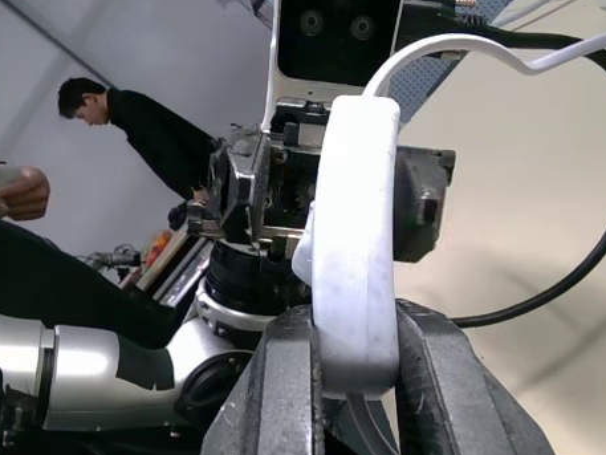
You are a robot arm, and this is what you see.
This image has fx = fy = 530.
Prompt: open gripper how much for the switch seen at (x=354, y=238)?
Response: 1.3 cm

